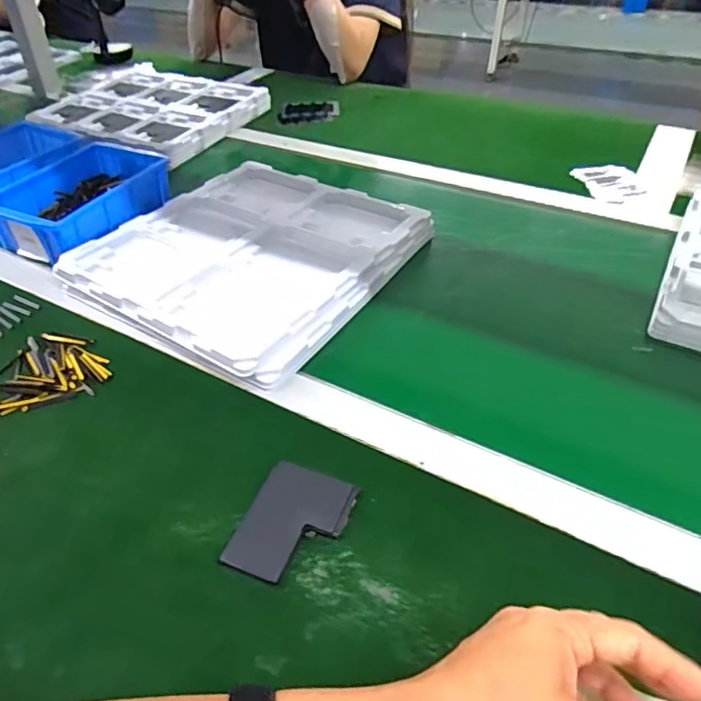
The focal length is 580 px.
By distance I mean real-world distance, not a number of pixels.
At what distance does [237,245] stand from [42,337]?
8.47 inches

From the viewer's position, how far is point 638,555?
385mm

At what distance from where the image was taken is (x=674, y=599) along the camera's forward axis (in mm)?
366

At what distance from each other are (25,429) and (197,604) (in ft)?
0.667

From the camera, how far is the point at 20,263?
61.3 centimetres

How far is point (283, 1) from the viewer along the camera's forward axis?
1085 millimetres

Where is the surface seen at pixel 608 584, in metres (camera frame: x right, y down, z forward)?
(0.158, 0.145, 0.372)

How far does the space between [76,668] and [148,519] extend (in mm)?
97

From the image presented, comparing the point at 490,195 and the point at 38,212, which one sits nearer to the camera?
the point at 38,212

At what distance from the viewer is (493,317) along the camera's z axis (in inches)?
22.71

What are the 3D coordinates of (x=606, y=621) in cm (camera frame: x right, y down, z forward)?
(11.6, 12.4, 27.5)

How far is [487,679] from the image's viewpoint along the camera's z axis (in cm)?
24.9

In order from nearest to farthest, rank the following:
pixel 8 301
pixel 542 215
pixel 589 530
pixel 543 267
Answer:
pixel 589 530
pixel 8 301
pixel 543 267
pixel 542 215

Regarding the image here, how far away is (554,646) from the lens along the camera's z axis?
260mm

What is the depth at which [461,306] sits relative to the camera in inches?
23.03

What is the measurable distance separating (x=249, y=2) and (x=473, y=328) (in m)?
0.907

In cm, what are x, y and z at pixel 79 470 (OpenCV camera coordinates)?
(-19.6, 8.7, 39.7)

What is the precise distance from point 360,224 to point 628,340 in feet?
0.946

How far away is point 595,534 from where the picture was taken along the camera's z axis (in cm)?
39.6

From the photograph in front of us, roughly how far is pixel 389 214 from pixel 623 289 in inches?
9.77

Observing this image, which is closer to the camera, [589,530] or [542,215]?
[589,530]

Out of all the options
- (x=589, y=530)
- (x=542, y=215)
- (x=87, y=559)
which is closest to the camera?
(x=87, y=559)

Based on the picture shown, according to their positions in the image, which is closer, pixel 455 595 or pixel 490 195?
pixel 455 595
